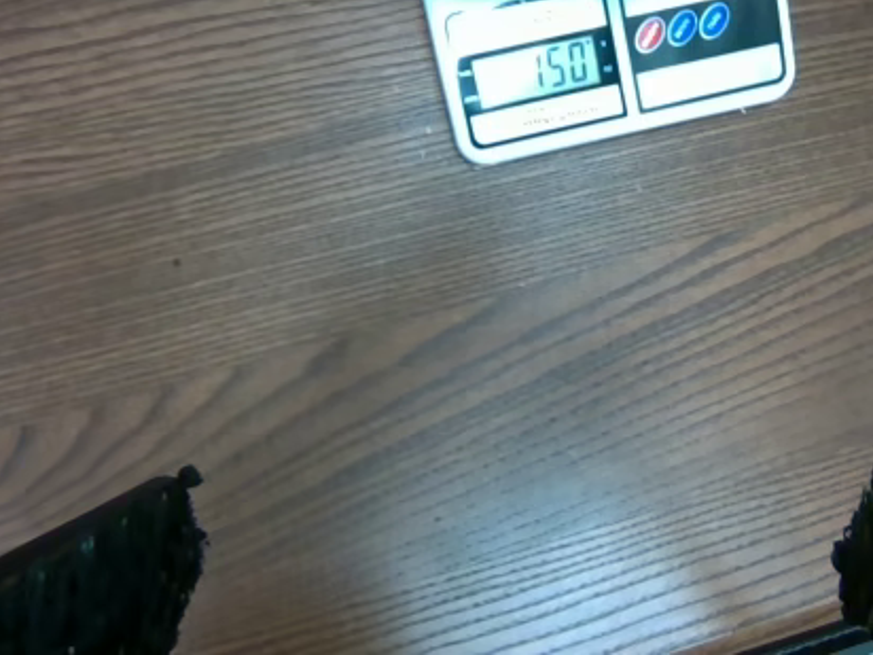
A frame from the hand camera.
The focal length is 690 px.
Q: Relative to the gripper, where exactly is the scale at column 611, row 32: left/right, above/below, ahead/behind, in mm?
A: right: 32 / up: 36 / forward: 236
